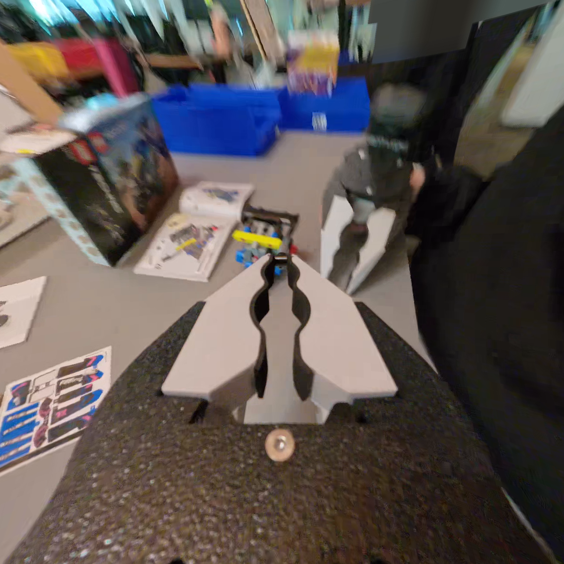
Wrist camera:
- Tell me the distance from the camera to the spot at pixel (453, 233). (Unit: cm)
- It's about 29.9 centimetres away.
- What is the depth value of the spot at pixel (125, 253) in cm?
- Its depth is about 33.0 centimetres.
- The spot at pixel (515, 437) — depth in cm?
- Somewhere near 17.8 centimetres.
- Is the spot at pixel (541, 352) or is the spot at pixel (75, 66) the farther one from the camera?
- I think the spot at pixel (75, 66).
